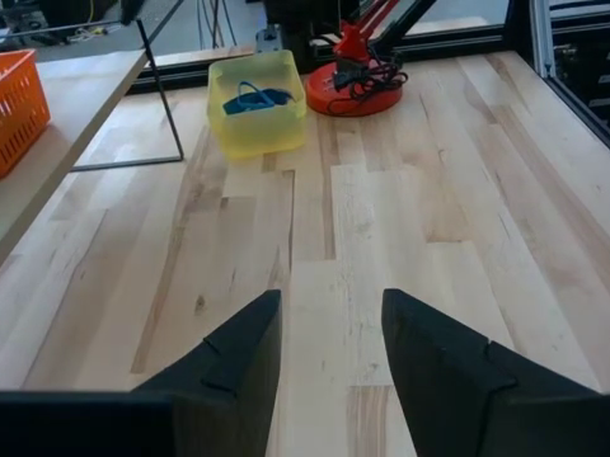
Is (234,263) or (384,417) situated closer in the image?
(384,417)

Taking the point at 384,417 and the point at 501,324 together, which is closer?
the point at 384,417

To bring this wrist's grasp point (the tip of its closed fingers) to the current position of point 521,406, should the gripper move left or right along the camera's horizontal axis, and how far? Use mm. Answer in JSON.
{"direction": "right", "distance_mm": 20}

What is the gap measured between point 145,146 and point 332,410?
47.0 cm

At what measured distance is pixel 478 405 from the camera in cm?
6.3

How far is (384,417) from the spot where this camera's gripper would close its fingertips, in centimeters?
21.7

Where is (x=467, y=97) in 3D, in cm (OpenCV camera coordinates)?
(23.4, -19.0, 59.8)

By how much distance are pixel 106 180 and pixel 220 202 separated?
18.0 cm

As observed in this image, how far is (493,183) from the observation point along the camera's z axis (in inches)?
18.01

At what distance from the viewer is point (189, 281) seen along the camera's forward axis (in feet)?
1.31

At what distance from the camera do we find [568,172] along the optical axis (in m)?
0.46

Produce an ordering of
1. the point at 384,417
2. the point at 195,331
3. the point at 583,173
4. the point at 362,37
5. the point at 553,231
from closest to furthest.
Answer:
the point at 384,417, the point at 195,331, the point at 553,231, the point at 583,173, the point at 362,37

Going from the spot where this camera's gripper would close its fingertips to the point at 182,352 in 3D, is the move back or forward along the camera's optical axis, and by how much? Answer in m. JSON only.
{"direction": "forward", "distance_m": 0.235}

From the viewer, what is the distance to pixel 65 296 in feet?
1.32

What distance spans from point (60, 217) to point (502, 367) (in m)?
0.55

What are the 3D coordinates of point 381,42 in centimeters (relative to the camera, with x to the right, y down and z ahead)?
(12.4, -30.1, 66.7)

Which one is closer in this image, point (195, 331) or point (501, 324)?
point (501, 324)

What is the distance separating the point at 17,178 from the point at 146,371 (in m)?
0.18

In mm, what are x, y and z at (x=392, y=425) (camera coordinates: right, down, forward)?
(60, 137, 284)

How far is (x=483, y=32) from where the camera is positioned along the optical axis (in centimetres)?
71.7

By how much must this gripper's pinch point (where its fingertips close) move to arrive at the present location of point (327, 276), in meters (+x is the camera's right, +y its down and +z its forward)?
(0.013, 0.025, 0.278)

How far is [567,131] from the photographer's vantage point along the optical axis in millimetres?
511

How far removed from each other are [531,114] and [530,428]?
593mm

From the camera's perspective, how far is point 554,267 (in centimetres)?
36.6

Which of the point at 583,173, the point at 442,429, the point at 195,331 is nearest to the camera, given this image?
the point at 442,429

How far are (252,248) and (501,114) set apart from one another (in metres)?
0.38

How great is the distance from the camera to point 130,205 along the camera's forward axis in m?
0.50
